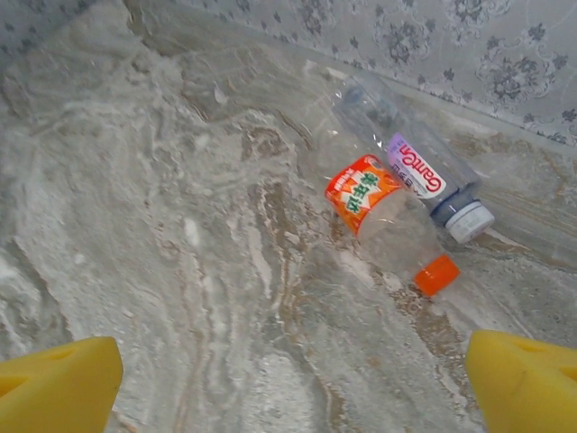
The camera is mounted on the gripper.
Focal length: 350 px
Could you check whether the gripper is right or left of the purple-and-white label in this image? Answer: left
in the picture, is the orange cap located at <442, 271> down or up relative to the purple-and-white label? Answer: down
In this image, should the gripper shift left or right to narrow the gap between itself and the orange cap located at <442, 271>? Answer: right
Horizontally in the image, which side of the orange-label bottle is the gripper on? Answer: left
